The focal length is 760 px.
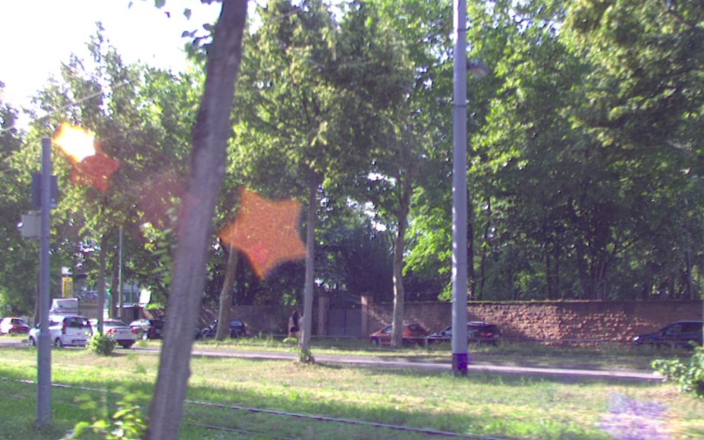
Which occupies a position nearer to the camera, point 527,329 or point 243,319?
point 527,329

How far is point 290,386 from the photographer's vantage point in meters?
15.5

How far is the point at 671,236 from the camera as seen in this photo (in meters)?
35.8

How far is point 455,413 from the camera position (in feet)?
34.9

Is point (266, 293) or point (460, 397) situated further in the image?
point (266, 293)

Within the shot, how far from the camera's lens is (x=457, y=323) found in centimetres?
1580

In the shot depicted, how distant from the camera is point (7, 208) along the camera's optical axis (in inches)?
1203

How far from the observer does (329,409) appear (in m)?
11.0

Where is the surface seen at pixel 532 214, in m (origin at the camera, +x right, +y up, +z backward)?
(10.10, 0.27, -42.49)

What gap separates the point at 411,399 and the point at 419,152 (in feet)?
31.0

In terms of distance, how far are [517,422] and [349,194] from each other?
75.0 ft

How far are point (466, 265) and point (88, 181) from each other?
12.6 m

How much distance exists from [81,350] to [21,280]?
31.8 m

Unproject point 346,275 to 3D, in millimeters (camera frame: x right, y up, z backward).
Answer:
(-475, -4499, -62624)

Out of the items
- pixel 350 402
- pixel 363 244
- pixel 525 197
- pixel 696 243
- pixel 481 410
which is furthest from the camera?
pixel 363 244

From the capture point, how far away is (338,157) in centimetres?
1854

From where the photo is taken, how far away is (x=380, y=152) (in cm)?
1872

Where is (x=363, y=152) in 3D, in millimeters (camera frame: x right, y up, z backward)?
(288, 1607, -19012)

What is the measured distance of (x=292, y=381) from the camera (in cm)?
1686

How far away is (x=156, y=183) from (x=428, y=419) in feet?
54.8

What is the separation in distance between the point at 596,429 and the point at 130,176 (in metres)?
20.1

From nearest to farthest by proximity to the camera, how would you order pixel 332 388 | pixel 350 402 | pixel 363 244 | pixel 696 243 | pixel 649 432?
pixel 649 432, pixel 350 402, pixel 332 388, pixel 696 243, pixel 363 244

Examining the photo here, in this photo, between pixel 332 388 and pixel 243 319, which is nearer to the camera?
pixel 332 388
